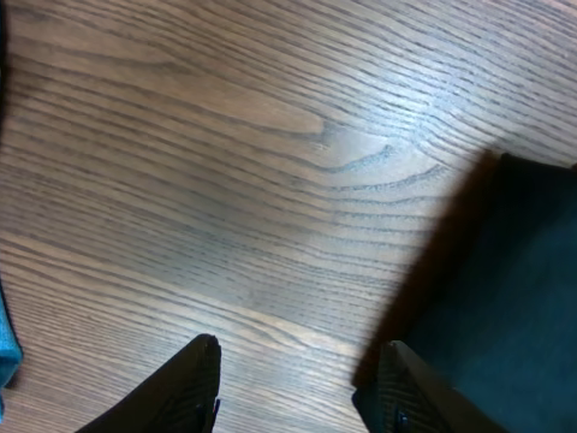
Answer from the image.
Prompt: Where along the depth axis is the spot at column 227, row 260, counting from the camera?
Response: 0.232 m.

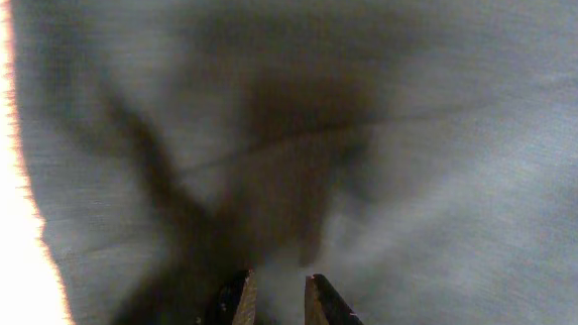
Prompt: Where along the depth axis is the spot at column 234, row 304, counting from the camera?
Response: 0.073 m.

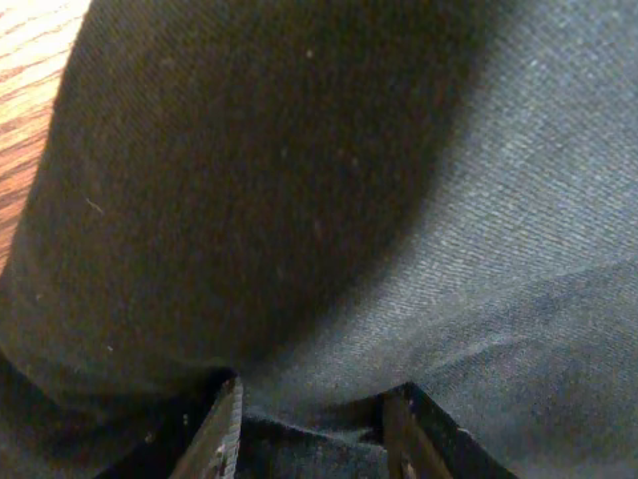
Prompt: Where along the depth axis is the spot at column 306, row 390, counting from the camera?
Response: 0.096 m.

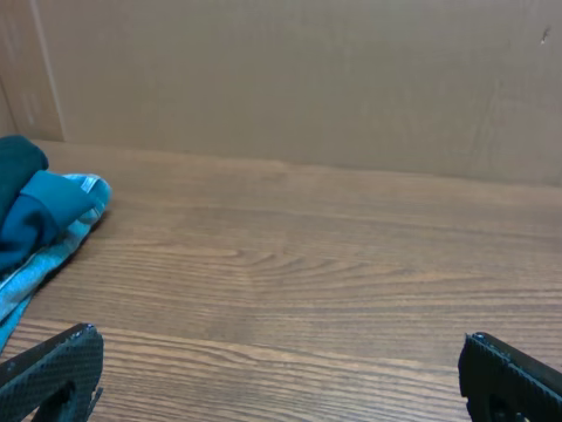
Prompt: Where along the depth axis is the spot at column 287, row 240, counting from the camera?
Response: 0.427 m.

